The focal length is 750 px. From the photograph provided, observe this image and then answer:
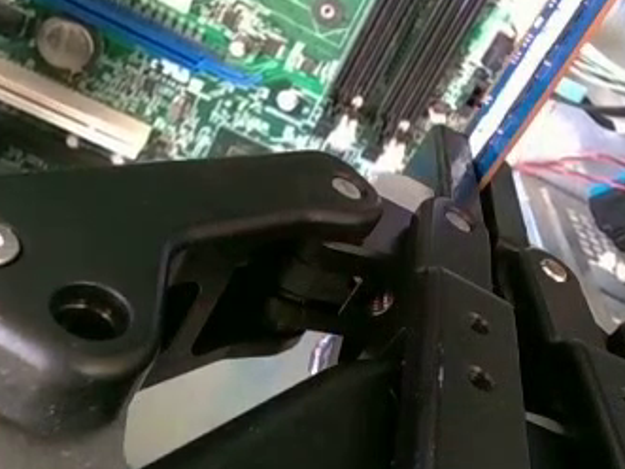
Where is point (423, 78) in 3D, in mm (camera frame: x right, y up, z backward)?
(43, 60, -282)

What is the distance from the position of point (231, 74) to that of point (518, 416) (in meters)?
0.237

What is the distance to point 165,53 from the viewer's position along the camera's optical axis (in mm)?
292

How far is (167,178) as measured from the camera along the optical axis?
0.095 m

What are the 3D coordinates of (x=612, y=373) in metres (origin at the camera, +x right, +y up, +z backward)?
(0.038, -0.018, -0.091)

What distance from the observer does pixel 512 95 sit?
0.147 meters

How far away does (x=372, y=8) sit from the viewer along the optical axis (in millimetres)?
271

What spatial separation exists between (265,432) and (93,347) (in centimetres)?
1.7

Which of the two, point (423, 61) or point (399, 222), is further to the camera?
point (423, 61)

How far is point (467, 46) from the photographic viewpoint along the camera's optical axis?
276 mm

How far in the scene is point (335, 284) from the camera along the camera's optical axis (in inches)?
4.33

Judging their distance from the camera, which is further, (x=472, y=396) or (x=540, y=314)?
(x=540, y=314)

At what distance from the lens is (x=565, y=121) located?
30.1 centimetres

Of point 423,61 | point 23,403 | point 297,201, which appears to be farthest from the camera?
point 423,61

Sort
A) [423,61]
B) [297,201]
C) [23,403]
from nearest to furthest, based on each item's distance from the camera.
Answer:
1. [23,403]
2. [297,201]
3. [423,61]

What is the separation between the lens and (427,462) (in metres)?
0.068

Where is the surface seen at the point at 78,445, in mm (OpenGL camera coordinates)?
(-21, -19, -73)

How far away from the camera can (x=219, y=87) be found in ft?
0.976

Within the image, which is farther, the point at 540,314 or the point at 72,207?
the point at 540,314

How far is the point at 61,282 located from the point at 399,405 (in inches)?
1.41

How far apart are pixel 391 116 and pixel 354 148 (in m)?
0.022
